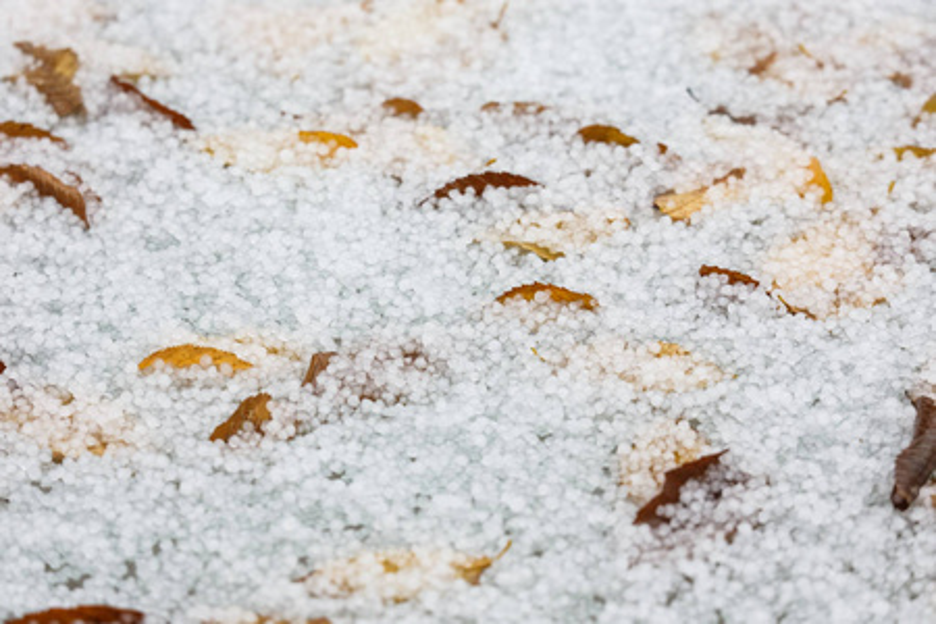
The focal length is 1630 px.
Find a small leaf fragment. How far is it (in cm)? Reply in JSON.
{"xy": [194, 358], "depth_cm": 69.6}
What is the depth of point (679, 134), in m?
0.82
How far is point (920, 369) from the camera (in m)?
0.69
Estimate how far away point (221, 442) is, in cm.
66.8
